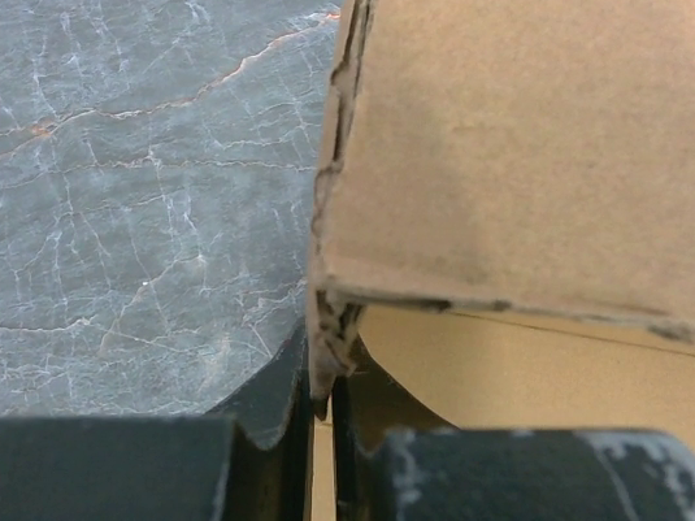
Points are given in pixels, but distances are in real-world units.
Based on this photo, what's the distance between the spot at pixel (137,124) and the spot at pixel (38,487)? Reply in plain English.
Around 25.0 centimetres, point to point.
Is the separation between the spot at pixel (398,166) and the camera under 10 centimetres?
Yes
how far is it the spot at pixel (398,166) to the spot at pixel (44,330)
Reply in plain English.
Just about 20.7 centimetres.
